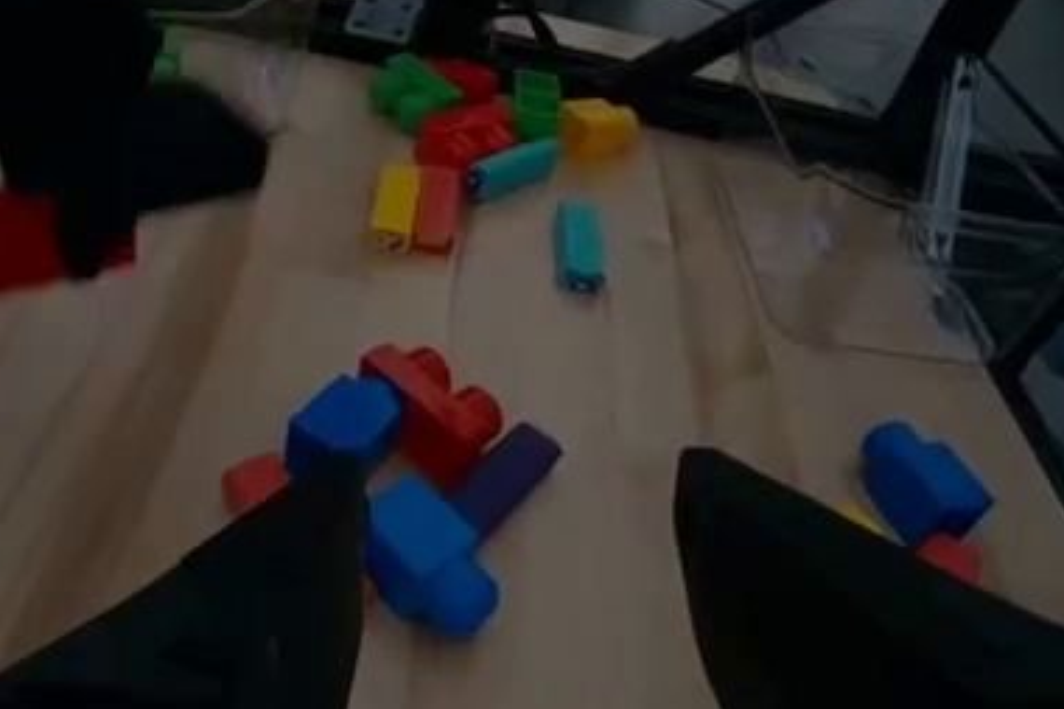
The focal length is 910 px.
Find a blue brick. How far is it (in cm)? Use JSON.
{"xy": [348, 421], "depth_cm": 37.6}
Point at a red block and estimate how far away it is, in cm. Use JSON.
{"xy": [449, 418], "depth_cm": 38.9}
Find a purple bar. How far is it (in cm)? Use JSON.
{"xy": [516, 463], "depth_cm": 39.9}
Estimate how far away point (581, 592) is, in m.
0.374
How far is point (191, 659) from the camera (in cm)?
6.0
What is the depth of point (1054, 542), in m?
0.451
